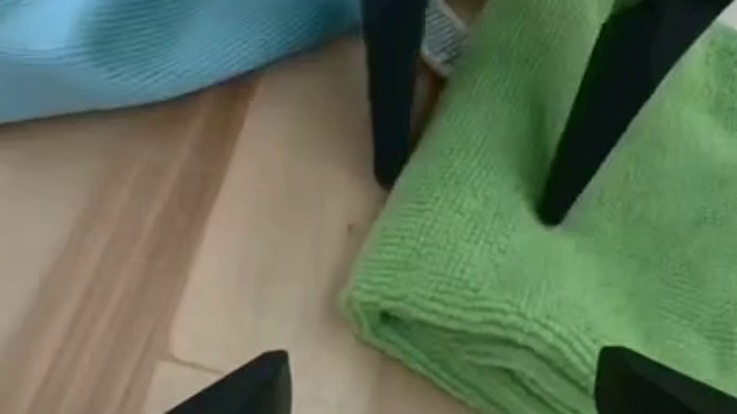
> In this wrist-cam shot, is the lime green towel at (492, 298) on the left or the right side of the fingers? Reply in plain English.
Right, that's it.
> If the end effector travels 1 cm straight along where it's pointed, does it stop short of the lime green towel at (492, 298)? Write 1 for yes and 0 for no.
1
